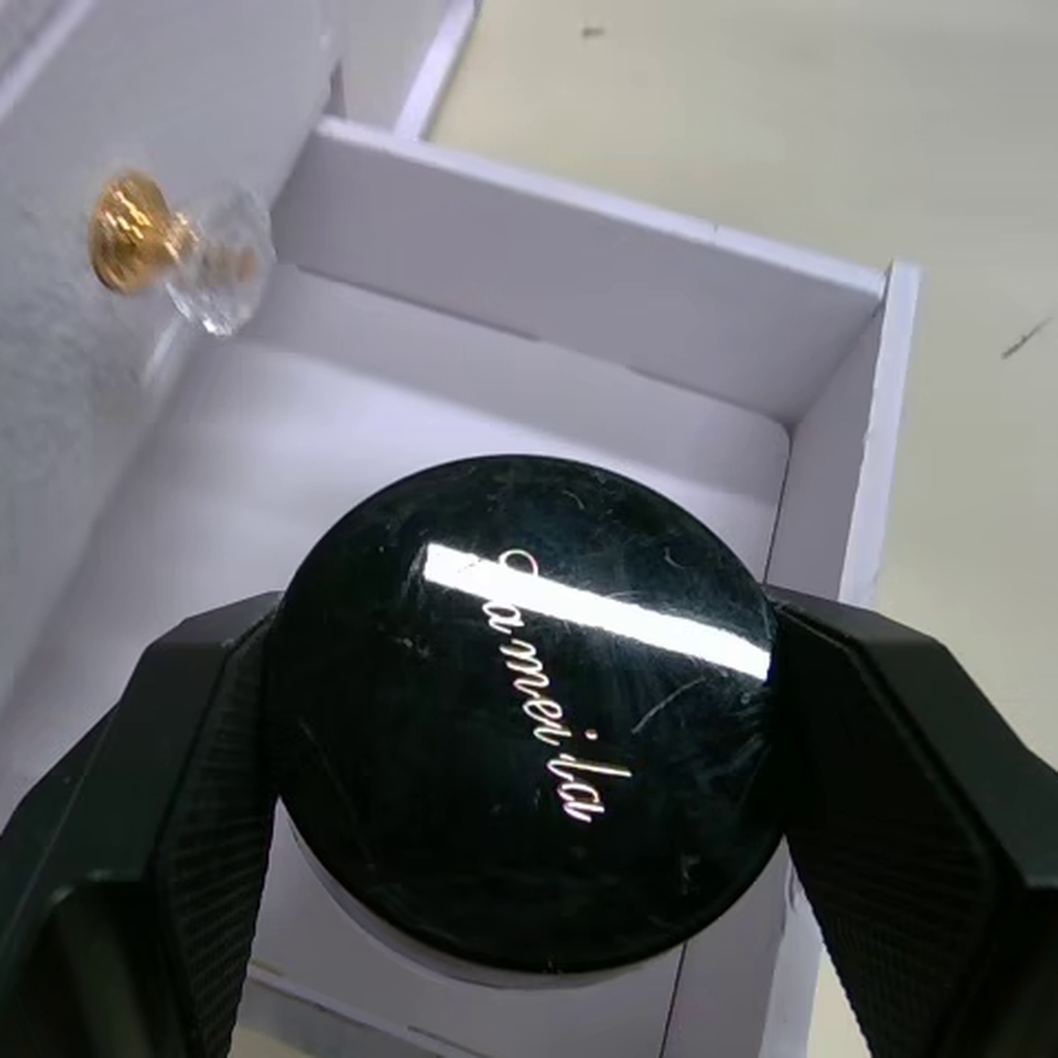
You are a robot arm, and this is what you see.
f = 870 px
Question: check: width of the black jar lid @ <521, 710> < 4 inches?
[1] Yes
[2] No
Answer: 1

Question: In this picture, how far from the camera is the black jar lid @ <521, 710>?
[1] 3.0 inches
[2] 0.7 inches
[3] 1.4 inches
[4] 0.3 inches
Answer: 1

